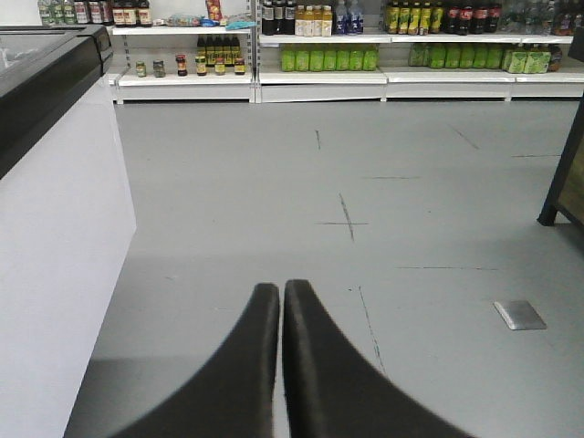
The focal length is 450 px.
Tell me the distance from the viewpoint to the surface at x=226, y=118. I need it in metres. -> 2.852
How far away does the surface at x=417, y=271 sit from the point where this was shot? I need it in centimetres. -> 155.9
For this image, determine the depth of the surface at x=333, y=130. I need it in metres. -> 2.691
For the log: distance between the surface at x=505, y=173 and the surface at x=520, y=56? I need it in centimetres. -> 139.7
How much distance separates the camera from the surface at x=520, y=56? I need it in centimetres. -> 316.3
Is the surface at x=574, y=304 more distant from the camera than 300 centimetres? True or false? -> false
